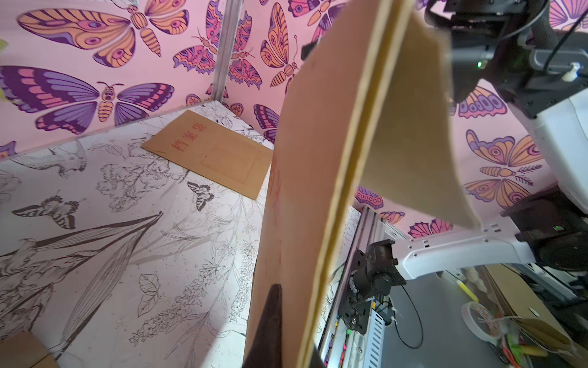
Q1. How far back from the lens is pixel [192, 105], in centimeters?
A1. 77.7 centimeters

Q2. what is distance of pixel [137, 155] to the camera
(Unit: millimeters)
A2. 535 millimeters

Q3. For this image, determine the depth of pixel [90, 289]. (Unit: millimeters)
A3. 341 millimeters

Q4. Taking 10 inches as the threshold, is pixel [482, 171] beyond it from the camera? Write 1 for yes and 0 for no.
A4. 1

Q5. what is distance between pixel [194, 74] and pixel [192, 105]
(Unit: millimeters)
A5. 105 millimeters

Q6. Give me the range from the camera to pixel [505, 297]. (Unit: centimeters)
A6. 59.8 centimeters

